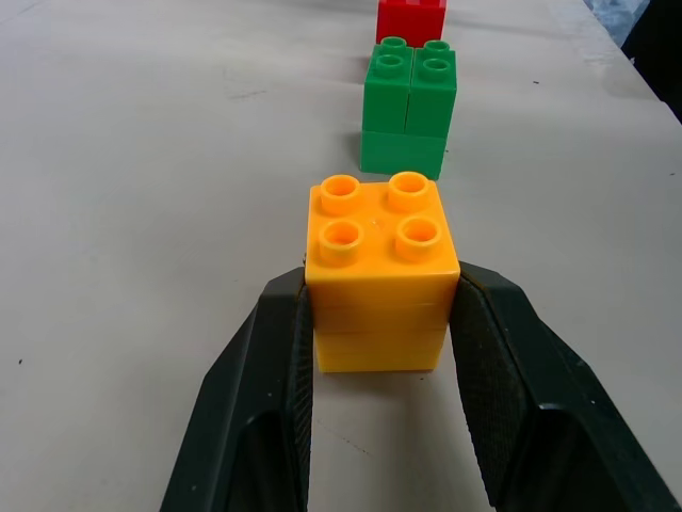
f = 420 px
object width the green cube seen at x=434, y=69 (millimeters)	15
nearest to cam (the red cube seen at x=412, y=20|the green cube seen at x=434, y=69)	green cube
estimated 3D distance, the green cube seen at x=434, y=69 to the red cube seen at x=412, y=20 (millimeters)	71
